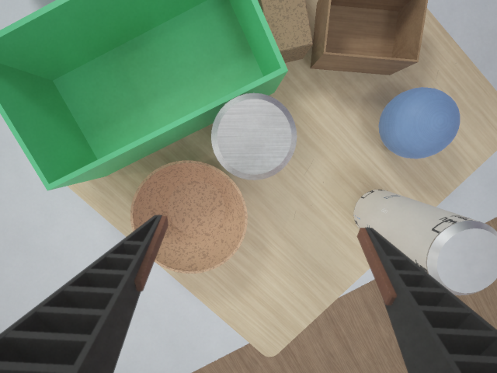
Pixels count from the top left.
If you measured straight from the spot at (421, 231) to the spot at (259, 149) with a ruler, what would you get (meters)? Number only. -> 0.13
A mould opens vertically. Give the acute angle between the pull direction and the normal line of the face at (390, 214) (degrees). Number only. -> 90
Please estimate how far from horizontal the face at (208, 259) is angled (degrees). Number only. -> 69
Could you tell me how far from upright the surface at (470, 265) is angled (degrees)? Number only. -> 90
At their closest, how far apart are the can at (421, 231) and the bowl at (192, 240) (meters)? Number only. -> 0.12
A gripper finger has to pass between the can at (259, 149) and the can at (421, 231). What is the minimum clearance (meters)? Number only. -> 0.11
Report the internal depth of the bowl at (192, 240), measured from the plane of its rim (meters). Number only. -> 0.04
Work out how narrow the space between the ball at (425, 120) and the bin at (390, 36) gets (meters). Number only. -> 0.02
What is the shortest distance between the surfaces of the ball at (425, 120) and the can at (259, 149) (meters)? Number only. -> 0.10
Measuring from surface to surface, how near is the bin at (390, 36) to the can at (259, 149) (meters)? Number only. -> 0.07
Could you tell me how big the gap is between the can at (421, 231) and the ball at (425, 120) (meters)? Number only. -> 0.04
